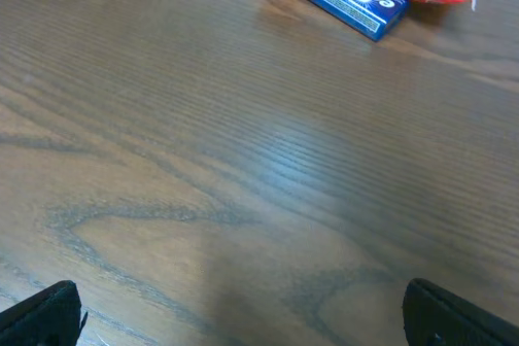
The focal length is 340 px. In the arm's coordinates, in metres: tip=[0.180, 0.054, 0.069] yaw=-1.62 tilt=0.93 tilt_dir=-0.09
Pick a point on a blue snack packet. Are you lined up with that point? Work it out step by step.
Blue snack packet: pixel (371, 15)
Spot straight below the gripper: (227, 331)
Offset right in the image ≈ 0.105 m
Offset up in the image ≈ 0.222 m
Image right, in the arm's axes = (cos(yaw), sin(yaw)) = (cos(-1.62), sin(-1.62)) = (-0.049, -0.999)
Image up, in the arm's axes = (-sin(yaw), cos(yaw)) = (0.999, -0.049)
Move = offset right × image right + offset up × image up = 0.105 × (-0.049, -0.999) + 0.222 × (0.999, -0.049) = (0.217, -0.116) m
Target = tip + move = (0.180, 0.054) + (0.217, -0.116) = (0.397, -0.062) m
Distance to move = √(0.217² + (-0.116)²) = 0.246 m
Lined up (within 0.02 m)? 0.246 ≥ 0.02, so no
